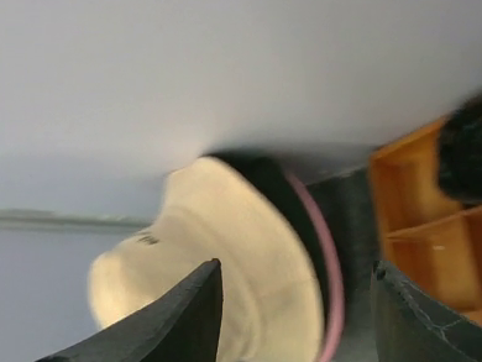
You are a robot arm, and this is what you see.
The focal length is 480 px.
Input: Should the pink brim near <335, 288> be slid right or left to be centred horizontally, assuming the camera doesn't move?
Output: left
Input: With a reach of 510 mm from the fingertips, would the gripper be able to touch the black cap near <277, 190> without moving the arm? Return a boolean.
Output: True
Input: Up or down in the image: which way must the black cap near <277, 190> move to reach the pink brim near <335, 288>?
Output: down
Input: i'm wondering: would 300 mm forward take the fingertips past the pink brim near <335, 288>? Return a boolean.
Output: True
